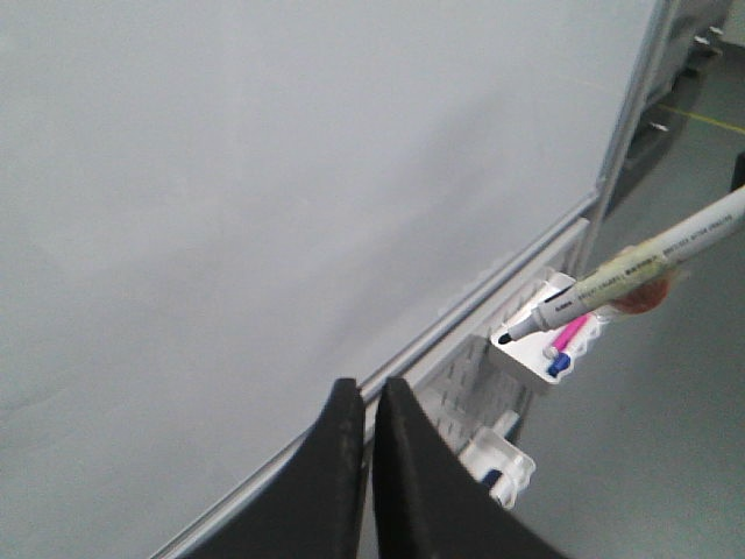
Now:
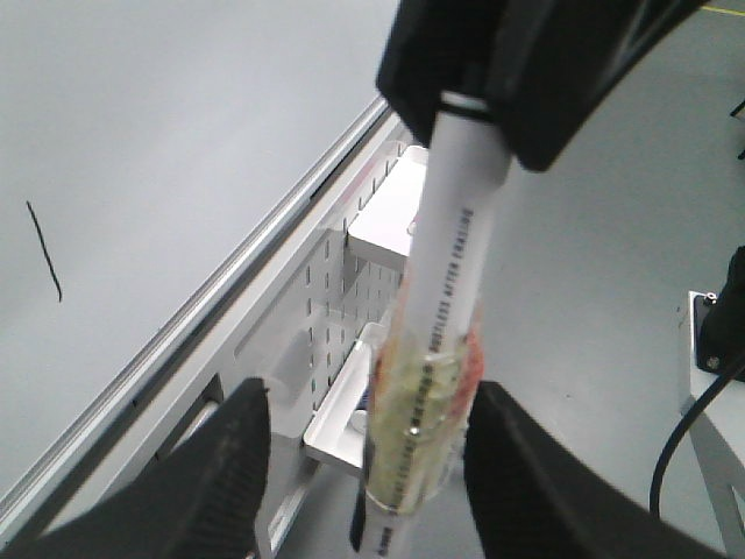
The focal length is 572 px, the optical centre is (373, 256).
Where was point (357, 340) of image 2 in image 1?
[471, 441]
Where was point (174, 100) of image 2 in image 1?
[411, 229]
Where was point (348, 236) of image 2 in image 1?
[490, 345]
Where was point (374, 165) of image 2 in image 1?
[525, 286]
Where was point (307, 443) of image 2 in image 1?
hidden
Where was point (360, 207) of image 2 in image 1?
[504, 320]
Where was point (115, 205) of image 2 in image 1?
[359, 296]
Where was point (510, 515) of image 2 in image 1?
on the gripper
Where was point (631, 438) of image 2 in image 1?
out of view
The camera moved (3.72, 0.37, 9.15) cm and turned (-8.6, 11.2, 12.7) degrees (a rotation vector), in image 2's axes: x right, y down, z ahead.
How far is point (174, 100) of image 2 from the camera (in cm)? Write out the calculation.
In image 1: (411, 229)
Lens distortion: small
Corrected for the turn = (411, 229) rotated by (8.6, -11.2, -12.7) degrees = (282, 146)
Disparity in x = 282 − 174 = 108 px
Pixels from centre = 282 − 373 = -91 px
Depth = (focal length × move right − pixels from centre × move ahead) / disparity = (572 × 3.72 − (-91) × 9.15) / 108 = (2127.84 − (-832.65)) / 108 = 2960.49 / 108 = 27.4 cm
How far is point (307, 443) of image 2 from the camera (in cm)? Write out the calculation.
In image 1: hidden, so can't triangulate
Estimated depth ≈ 69.2 cm
